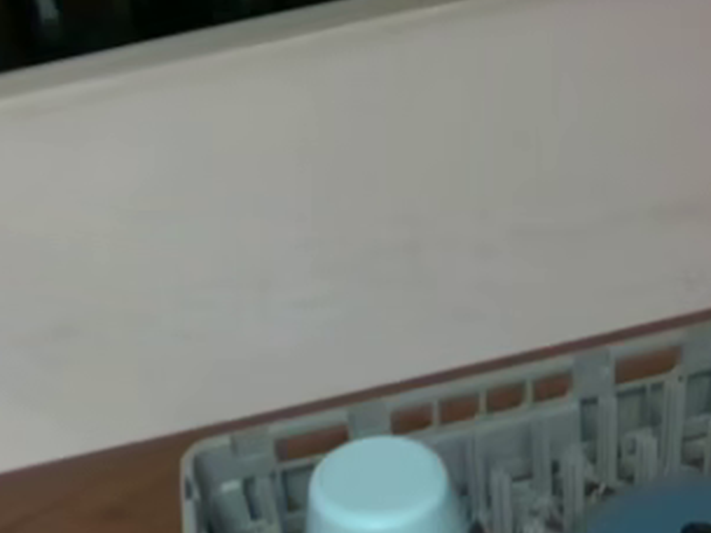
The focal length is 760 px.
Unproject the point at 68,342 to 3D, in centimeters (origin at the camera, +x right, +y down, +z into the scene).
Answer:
(-27.3, 7.2, 69.8)

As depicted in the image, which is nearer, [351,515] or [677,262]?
[351,515]

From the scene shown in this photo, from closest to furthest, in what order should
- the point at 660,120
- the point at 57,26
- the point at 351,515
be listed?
the point at 351,515, the point at 57,26, the point at 660,120

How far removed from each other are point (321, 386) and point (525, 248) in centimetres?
24.2

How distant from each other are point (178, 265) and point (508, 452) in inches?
13.18

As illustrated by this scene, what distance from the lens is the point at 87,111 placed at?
0.636 metres

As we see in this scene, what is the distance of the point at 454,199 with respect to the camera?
72.8 centimetres

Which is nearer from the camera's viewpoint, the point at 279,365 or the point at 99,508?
the point at 99,508

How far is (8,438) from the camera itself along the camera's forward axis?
2.354 feet

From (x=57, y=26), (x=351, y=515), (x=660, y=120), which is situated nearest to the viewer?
(x=351, y=515)

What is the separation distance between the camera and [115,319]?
69.9 cm

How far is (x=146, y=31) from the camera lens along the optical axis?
680 millimetres

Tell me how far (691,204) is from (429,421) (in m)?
0.359

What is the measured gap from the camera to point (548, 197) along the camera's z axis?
0.746 metres

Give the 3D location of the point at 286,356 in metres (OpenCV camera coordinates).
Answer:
(-0.069, 0.090, 0.748)

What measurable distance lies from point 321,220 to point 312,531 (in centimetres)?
29.6

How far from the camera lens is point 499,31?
26.96 inches

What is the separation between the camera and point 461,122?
27.75 inches

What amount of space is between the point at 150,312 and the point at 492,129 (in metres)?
0.357

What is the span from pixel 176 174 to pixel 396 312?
251 mm

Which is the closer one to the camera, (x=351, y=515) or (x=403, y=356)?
(x=351, y=515)

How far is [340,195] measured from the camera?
2.311 ft

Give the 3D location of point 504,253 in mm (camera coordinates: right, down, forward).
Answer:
(142, -11, 757)
